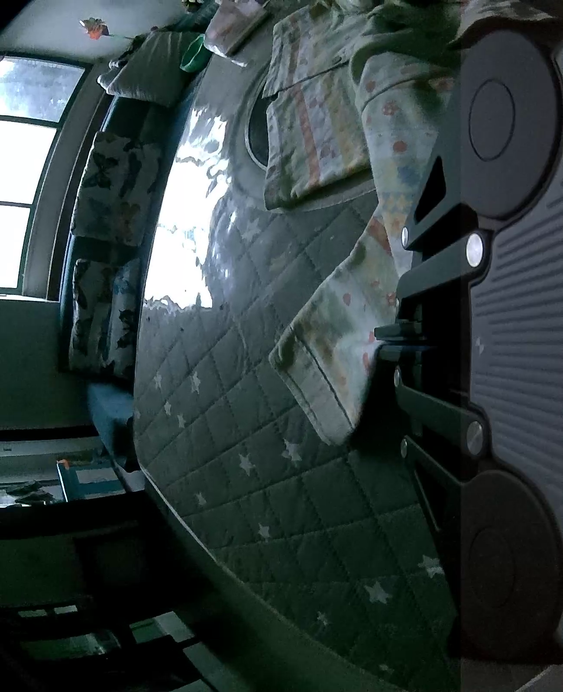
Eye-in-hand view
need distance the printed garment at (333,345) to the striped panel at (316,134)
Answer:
20.4 cm.
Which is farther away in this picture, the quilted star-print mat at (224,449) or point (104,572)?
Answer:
Point (104,572).
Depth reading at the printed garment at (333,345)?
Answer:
21.4 cm.
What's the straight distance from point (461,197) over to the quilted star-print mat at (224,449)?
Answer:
33.6 cm.
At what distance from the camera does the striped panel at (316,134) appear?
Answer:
25.8 cm.
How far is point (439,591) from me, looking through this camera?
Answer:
16.8 cm.
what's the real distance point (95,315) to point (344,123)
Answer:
161.4 cm.
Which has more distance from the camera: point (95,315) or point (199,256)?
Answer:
Point (95,315).
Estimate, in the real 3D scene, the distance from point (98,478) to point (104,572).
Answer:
110.7 cm.
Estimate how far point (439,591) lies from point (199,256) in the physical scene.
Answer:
42.7 cm.
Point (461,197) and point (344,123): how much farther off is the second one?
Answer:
17.5 cm.
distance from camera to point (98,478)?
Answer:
255.4 cm.
